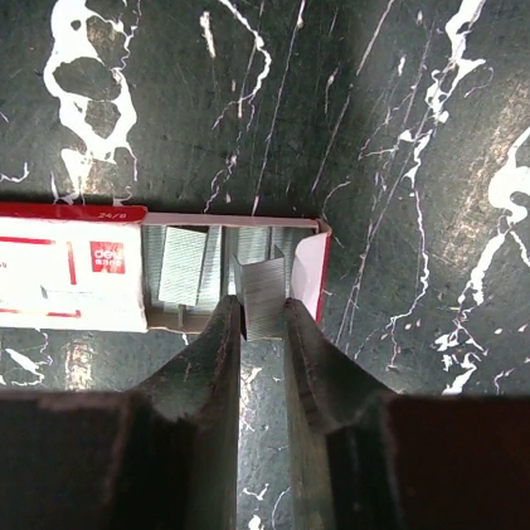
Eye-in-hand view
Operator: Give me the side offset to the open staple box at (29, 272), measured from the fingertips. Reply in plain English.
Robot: The left/right gap between the gripper fingers and the open staple box measures 7.1 centimetres left.
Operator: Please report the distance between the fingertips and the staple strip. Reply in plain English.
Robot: From the fingertips, the distance to the staple strip comes to 1.4 centimetres.
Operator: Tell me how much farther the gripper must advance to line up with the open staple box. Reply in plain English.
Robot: Ignoring sideways offset, the open staple box is ahead of the fingertips along the tool axis by 0.8 centimetres.
